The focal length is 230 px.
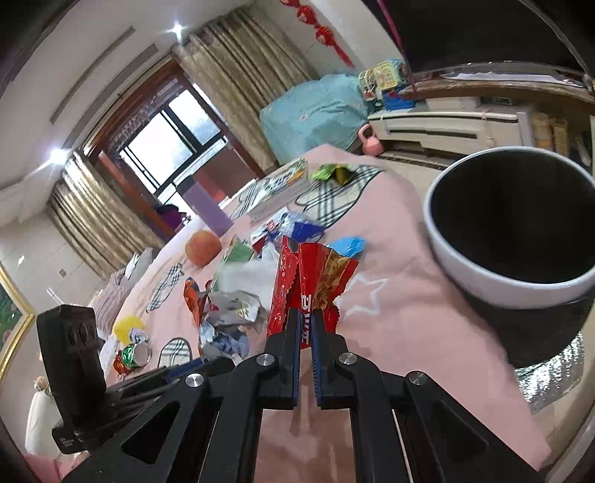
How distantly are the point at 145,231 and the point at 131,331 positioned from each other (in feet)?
7.83

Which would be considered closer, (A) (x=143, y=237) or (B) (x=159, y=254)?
(B) (x=159, y=254)

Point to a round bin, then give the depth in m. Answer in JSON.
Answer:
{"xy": [480, 275], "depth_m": 0.110}

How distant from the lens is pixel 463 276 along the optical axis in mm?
128

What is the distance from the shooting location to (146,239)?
230.6 centimetres

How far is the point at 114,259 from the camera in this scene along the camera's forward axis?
2241mm

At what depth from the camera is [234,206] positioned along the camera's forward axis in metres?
0.77

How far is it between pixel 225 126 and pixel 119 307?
7.614 ft

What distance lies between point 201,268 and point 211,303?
40.3 cm

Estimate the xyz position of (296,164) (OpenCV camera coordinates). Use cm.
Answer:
(-1.6, -24.4, 58.3)

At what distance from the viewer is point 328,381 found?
72 millimetres

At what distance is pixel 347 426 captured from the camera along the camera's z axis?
12.5cm

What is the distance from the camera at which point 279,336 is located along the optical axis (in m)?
0.10

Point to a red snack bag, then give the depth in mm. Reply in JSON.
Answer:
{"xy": [309, 279], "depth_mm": 124}

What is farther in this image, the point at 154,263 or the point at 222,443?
the point at 154,263

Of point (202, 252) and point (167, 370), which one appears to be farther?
point (202, 252)

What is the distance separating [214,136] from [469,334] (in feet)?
14.04

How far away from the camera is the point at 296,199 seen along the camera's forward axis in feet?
1.55

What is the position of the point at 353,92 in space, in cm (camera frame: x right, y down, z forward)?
(37.9, -121.9, 137.4)
